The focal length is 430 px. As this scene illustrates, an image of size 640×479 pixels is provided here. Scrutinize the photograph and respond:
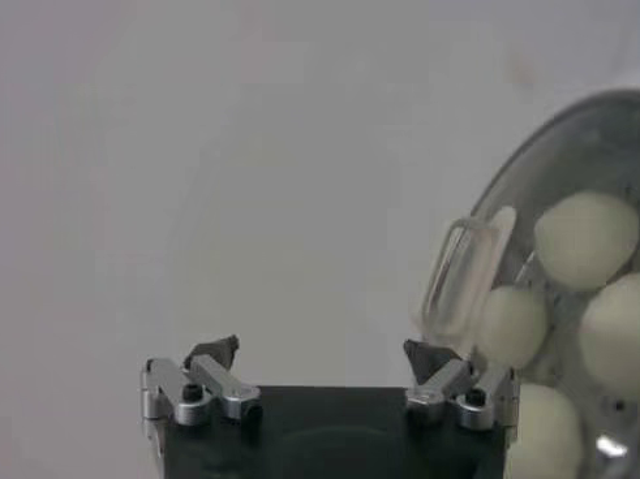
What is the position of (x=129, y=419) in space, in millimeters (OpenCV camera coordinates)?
(-275, 260, 604)

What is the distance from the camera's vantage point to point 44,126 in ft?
2.057

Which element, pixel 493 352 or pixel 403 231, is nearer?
pixel 493 352

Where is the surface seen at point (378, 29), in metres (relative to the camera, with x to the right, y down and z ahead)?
(0.089, -0.321, 0.663)

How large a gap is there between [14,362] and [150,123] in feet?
1.322

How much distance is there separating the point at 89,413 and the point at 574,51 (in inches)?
36.00

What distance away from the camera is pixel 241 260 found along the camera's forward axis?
629 mm

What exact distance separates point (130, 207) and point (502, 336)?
1.725ft

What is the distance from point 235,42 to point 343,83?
179 mm

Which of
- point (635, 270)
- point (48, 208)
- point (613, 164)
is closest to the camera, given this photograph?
point (635, 270)

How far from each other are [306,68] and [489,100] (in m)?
0.281

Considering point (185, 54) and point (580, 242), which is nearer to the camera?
point (580, 242)

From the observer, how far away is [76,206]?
626 mm

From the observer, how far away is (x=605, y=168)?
359 millimetres

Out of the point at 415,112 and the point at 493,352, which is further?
the point at 415,112

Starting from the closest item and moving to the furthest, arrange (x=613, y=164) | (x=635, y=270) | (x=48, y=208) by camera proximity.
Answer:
1. (x=635, y=270)
2. (x=613, y=164)
3. (x=48, y=208)

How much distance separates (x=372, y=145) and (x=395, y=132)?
0.132ft

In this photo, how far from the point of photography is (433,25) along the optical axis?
0.669 meters

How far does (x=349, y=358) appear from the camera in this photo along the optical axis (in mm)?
617

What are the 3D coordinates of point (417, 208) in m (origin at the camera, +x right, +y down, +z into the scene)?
(0.143, -0.045, 0.640)

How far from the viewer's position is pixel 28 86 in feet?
2.071

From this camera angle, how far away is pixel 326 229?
0.635 metres

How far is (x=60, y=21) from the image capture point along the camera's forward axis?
0.641m
